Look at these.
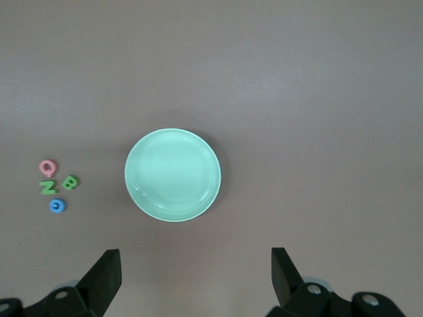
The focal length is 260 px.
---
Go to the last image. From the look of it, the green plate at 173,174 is 548 millimetres from the camera.
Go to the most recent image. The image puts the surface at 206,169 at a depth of 542 millimetres.
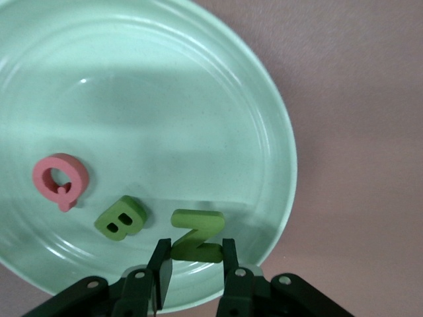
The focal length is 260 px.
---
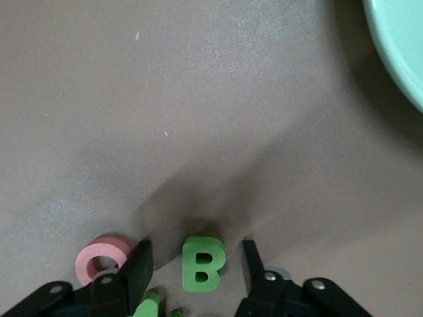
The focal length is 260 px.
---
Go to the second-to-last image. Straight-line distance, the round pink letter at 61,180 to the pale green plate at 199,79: 111 millimetres.
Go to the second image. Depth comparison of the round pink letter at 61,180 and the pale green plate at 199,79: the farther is the round pink letter.
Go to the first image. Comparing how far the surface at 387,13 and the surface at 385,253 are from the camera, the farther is the surface at 385,253.
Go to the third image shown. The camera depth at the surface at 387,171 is 144 millimetres.
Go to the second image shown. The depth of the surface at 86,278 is 111 millimetres.
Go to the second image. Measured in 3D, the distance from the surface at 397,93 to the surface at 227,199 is 118 millimetres.
